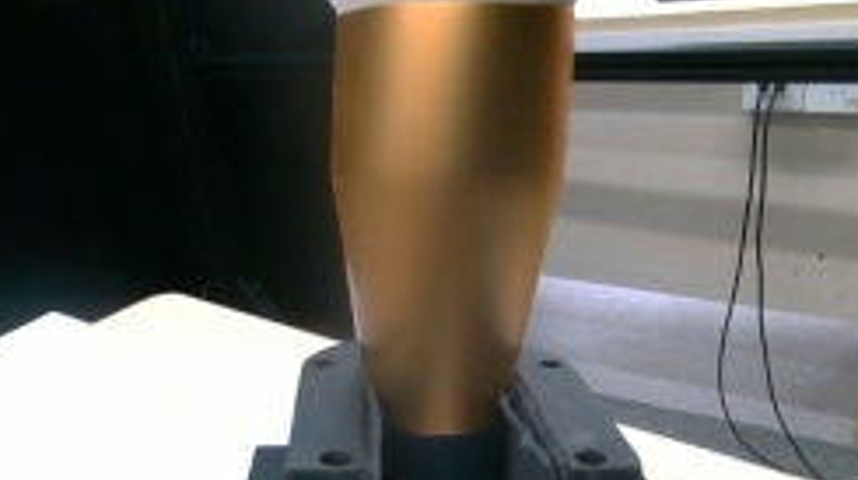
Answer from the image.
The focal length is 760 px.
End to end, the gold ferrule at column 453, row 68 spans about 47 mm.
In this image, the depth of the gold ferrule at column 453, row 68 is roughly 74 mm.
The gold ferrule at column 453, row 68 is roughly 24 mm across.
